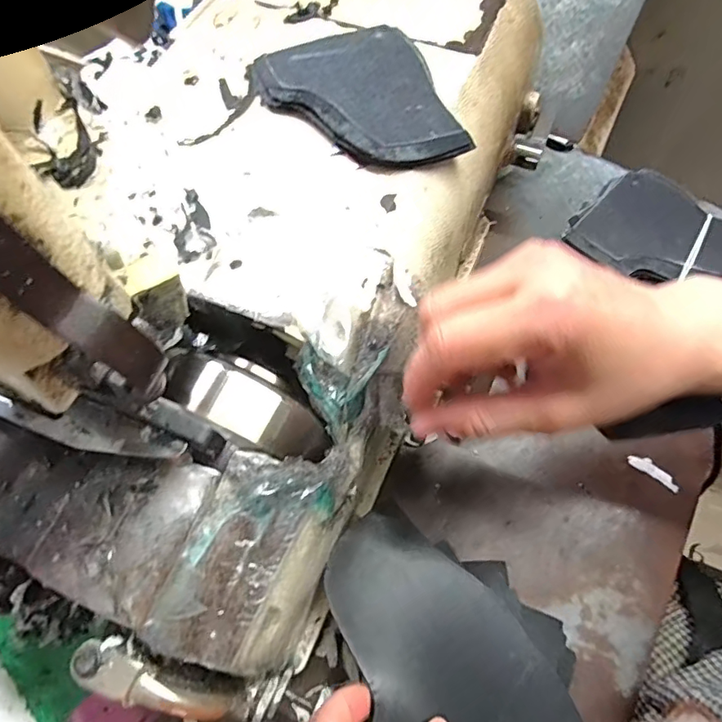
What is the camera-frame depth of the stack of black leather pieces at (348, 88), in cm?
28.5
